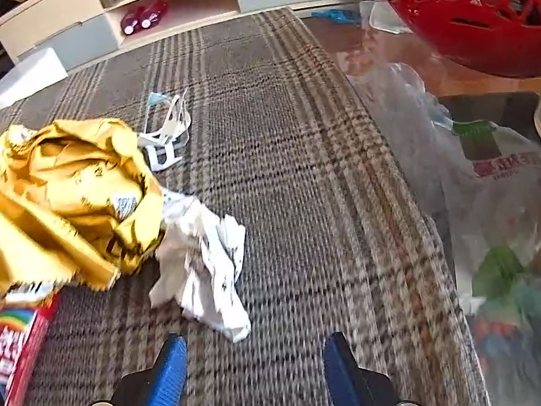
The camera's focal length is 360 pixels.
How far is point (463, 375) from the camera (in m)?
0.12
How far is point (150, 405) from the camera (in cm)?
7.7
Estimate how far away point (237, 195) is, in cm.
19.7
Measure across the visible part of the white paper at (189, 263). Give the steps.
True size ≈ 3.8 cm
Endpoints: (156, 259), (241, 271)
Size in pixels = √((241 - 156)² + (271 - 259)²) = 86 px
